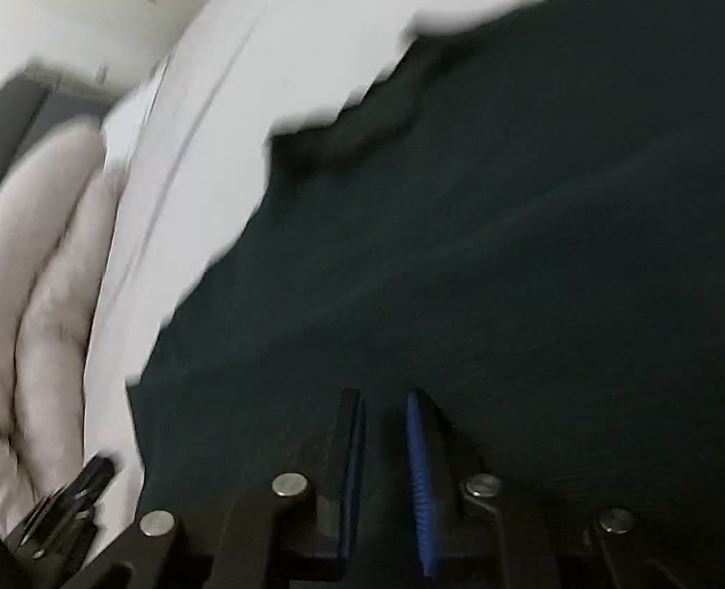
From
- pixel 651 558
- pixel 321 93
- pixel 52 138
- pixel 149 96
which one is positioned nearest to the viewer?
pixel 651 558

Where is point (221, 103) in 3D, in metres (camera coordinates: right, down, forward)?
(-0.177, -0.236, 0.492)

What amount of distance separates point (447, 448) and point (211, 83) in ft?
2.118

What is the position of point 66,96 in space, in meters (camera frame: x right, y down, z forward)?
(-1.344, -0.877, 1.509)

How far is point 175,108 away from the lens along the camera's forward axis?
29.46 inches

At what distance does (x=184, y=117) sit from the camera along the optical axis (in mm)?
639

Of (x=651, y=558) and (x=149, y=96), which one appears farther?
(x=149, y=96)

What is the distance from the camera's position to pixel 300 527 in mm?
70

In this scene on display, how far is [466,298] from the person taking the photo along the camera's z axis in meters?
0.120

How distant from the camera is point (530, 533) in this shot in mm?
62

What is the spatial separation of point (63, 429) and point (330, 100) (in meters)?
0.677

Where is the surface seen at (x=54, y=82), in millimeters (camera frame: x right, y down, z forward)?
(-1444, -965, 1501)

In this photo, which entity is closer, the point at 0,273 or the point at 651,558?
the point at 651,558

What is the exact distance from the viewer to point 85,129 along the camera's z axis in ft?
2.817

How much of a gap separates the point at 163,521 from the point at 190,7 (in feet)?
8.976

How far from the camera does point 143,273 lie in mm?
492

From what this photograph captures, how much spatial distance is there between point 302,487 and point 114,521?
407mm

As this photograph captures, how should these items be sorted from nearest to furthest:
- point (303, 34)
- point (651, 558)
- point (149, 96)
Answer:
point (651, 558)
point (303, 34)
point (149, 96)

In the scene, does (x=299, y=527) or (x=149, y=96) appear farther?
(x=149, y=96)

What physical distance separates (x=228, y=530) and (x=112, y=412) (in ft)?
1.612

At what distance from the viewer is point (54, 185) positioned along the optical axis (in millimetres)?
744

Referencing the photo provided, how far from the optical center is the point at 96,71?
1894 millimetres

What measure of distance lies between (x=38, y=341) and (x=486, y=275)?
0.799m
